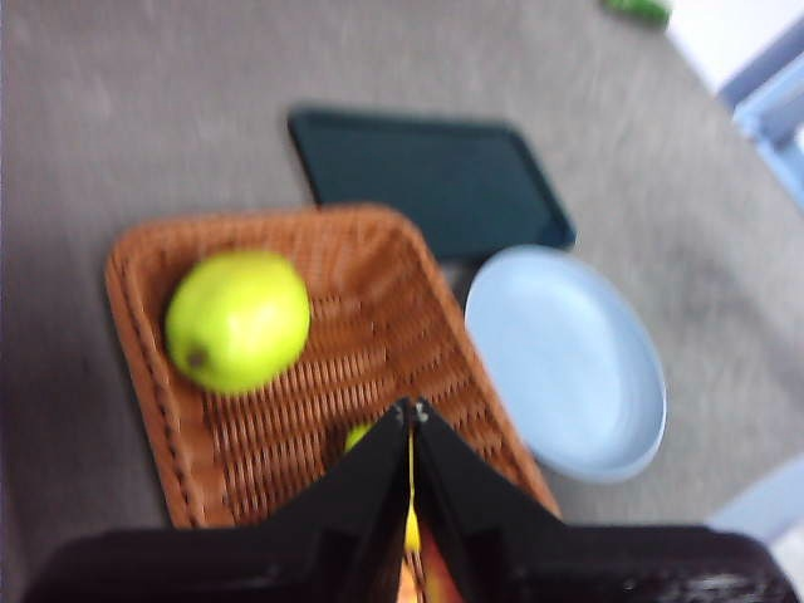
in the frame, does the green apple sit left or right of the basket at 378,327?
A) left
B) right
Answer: A)
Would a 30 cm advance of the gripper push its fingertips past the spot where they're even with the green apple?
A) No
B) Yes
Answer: B)
